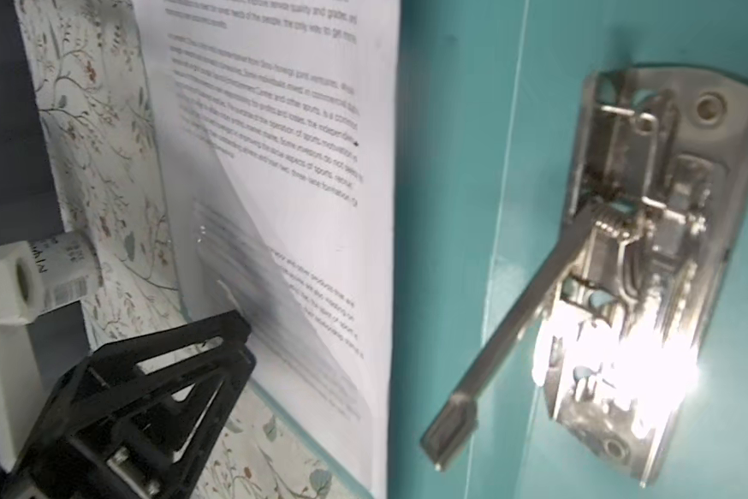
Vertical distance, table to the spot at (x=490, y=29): 0.0 inches.
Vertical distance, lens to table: 5.2 inches.
